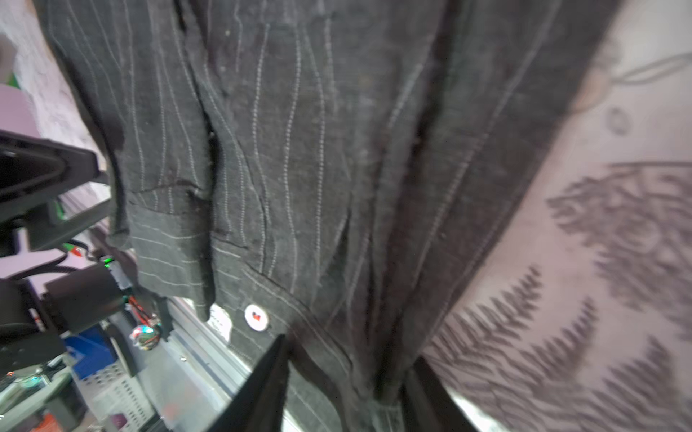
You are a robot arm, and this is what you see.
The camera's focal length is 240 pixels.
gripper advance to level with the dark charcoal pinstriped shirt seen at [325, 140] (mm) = 7
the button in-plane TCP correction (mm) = left: 37, then up: 1
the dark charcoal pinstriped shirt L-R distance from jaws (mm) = left: 4
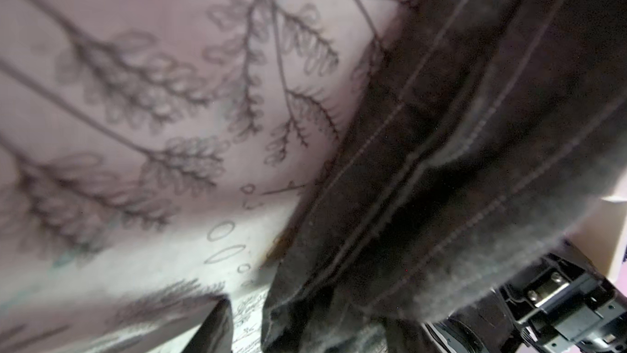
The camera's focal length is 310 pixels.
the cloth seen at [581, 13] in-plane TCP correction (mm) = right: 41, then up: 82
